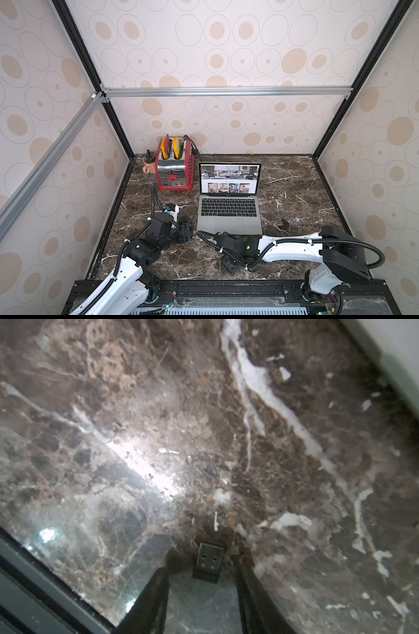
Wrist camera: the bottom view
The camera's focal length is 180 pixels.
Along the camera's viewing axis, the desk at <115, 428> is 0.086 meters out.
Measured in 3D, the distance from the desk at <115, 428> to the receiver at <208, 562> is 0.080 meters.
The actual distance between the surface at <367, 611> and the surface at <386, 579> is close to 0.020 meters.
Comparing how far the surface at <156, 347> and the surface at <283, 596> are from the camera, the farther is the surface at <283, 596>.
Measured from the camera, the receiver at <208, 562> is 0.094 meters away.
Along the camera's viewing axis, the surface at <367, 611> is 0.100 meters out.
